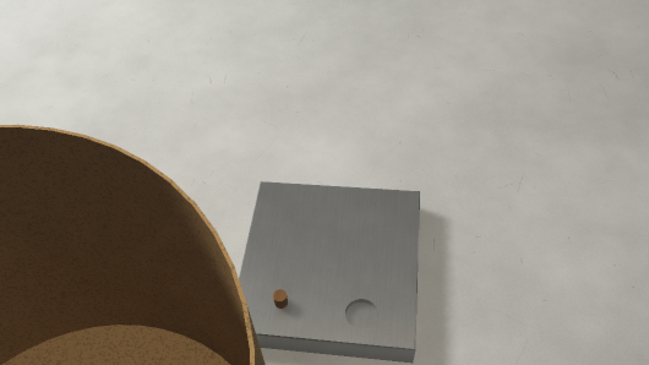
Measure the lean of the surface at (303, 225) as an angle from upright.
90 degrees
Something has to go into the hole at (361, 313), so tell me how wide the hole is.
15 mm
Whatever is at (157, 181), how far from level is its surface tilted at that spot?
89 degrees
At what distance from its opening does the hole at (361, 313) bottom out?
3 mm
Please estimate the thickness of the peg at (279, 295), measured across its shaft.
6 mm
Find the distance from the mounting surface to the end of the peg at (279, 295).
7 mm
